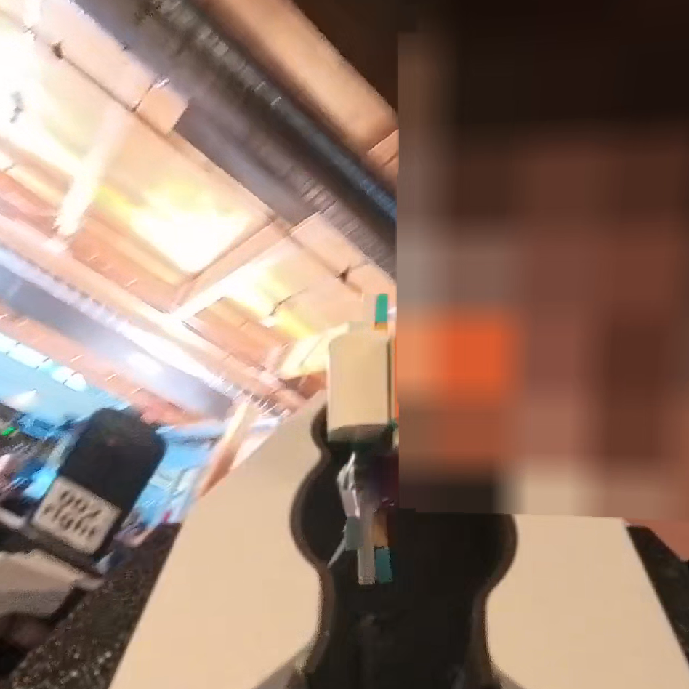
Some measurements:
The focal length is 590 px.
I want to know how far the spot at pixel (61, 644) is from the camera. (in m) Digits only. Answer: 0.071
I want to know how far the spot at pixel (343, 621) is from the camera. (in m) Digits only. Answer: 0.359
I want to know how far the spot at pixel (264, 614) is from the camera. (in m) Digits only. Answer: 0.073
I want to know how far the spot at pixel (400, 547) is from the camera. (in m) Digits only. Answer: 0.393
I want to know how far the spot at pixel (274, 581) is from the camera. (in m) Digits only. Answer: 0.079
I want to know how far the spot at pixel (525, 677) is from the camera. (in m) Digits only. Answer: 0.061
